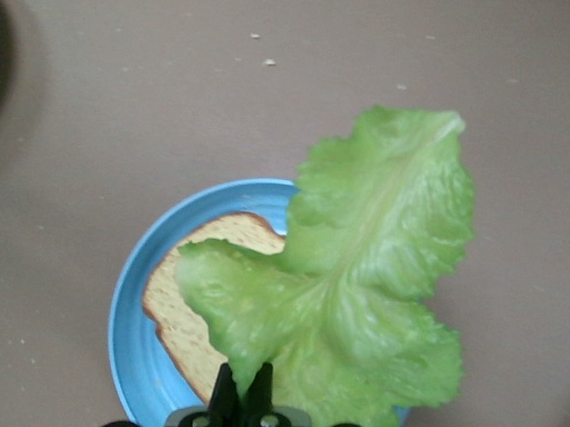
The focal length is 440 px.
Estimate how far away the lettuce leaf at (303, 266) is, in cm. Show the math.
Real size ≈ 8.7 cm
Endpoints: (181, 257), (439, 276)
Size in pixels = sqrt((439 - 181)^2 + (276 - 257)^2) = 259 px
Depth = focal length * real size / size in pixels = 440 * 8.7 / 259 = 14.8 cm
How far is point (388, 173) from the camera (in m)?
0.14
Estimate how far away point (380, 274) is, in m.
0.14
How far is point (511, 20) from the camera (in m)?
0.31
